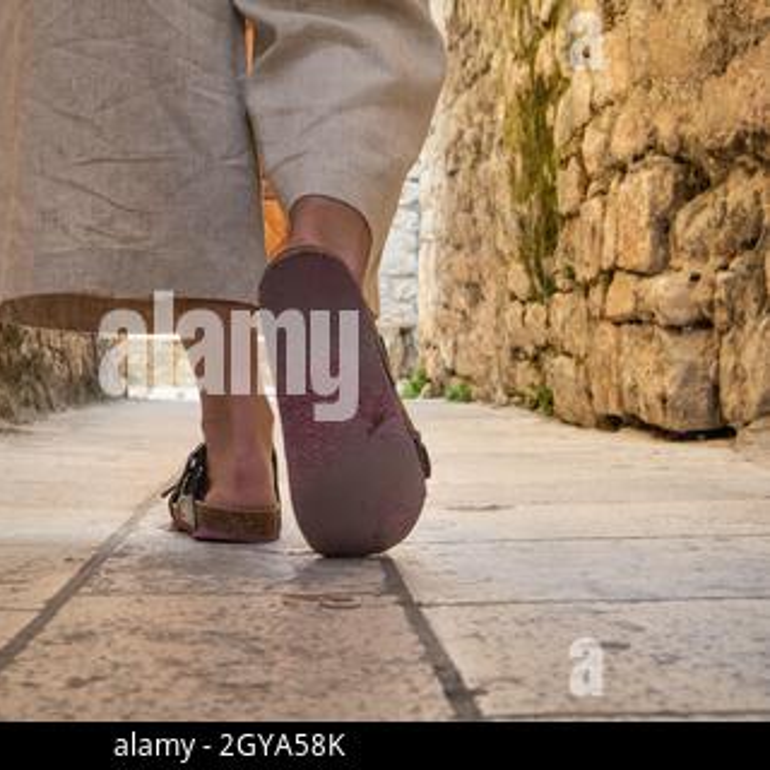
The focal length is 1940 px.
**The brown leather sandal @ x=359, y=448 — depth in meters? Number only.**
1.69

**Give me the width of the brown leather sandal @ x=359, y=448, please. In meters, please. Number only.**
0.11

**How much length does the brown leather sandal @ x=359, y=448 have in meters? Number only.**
0.27

